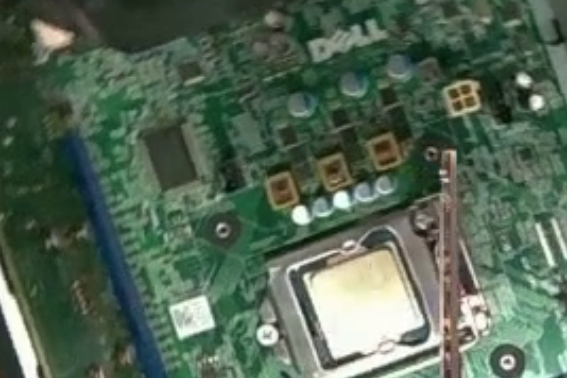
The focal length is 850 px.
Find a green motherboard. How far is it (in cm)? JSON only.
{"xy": [262, 151], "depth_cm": 28.8}
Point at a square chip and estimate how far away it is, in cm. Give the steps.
Location: (166, 143)
Endpoints: (161, 128), (180, 187)
Size in pixels = √((180 - 161)² + (187 - 128)²) = 62 px
Actual size ≈ 2.1 cm
Depth = focal length · actual size / size in pixels = 850 · 2.1 / 62 = 28.8 cm
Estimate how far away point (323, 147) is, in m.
0.288
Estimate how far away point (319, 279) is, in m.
0.280
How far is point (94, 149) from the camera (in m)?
0.287
